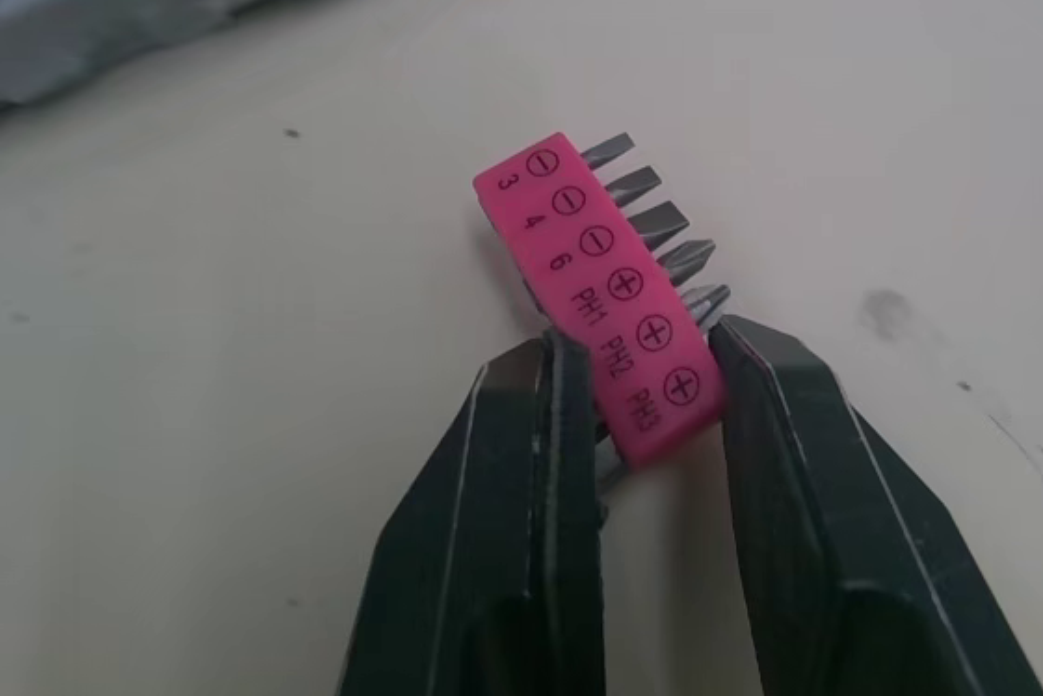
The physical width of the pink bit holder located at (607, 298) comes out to 1.6 centimeters.
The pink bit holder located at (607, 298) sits 9.6 centimeters from the camera.
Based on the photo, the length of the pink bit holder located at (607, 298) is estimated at 4.6 centimeters.
